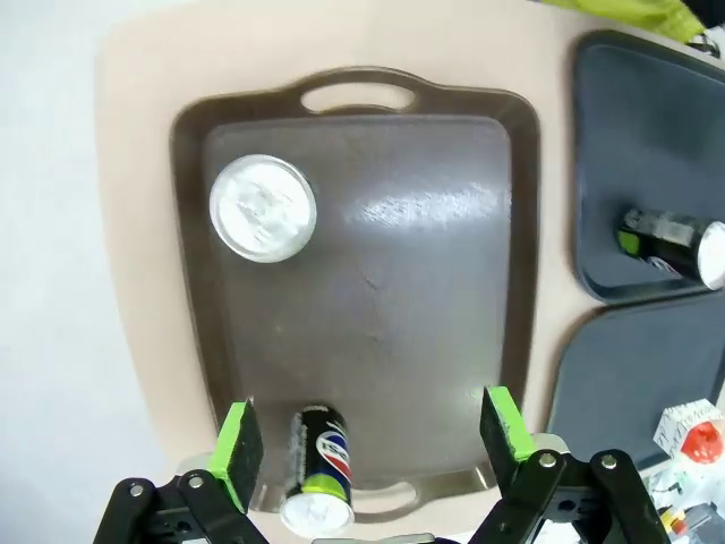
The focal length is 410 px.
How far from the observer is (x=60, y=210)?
0.966 feet

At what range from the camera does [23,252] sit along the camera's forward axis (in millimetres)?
300

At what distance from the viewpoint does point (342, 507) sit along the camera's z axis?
256 mm

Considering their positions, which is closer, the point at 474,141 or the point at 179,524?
the point at 179,524

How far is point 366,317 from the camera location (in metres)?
0.343

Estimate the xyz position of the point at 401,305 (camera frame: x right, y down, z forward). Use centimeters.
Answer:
(3.3, 2.3, 34.2)

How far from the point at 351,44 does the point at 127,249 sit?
0.249m

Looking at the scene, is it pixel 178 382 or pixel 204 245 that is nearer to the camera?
pixel 204 245

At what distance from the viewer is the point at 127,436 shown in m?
0.366

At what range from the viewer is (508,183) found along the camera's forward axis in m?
0.323

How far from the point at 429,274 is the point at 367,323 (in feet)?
0.217

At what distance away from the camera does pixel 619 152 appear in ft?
1.060

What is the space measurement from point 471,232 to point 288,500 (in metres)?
0.250

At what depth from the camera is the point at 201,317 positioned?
1.024 feet

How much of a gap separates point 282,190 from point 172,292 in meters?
0.186

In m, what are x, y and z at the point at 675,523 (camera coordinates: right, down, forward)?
(0.839, 0.657, 0.715)

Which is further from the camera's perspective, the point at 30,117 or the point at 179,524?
the point at 30,117
